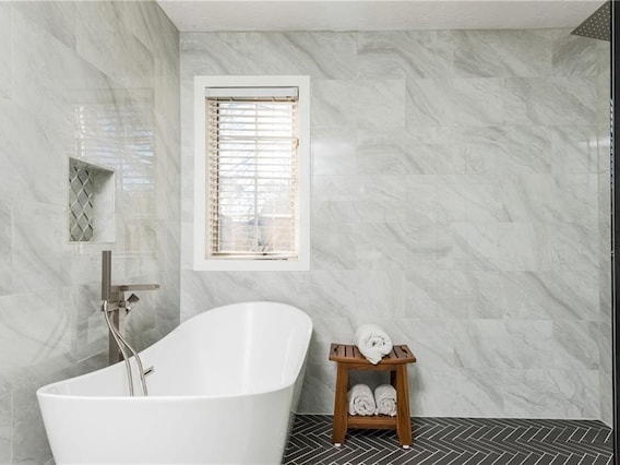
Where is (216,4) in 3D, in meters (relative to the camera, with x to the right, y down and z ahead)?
(-0.54, -1.33, 2.98)

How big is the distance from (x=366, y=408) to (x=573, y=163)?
6.62 feet

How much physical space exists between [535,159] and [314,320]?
1.76 meters

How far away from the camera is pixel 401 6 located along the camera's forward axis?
2959 millimetres

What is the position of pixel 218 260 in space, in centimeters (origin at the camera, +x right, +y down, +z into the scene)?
(-60, 18, 335)

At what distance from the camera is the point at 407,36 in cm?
329

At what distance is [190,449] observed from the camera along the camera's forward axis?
1534 millimetres

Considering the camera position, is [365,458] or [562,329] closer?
[365,458]

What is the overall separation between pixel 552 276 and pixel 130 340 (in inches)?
101

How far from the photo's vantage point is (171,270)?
127 inches

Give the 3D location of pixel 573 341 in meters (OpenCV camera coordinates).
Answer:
(1.68, 0.69, 3.19)

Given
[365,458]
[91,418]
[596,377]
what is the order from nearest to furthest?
[91,418]
[365,458]
[596,377]

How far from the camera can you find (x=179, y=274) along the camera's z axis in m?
3.35

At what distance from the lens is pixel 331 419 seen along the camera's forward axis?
3.18 m

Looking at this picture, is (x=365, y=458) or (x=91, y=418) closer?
(x=91, y=418)

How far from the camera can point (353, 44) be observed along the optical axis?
3312mm

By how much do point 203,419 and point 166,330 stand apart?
1738mm

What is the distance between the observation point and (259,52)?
132 inches

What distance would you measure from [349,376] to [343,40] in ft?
7.15

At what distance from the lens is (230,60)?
3358 mm

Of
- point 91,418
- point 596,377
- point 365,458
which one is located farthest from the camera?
point 596,377

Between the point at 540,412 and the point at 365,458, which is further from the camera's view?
the point at 540,412

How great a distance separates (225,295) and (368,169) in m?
1.24
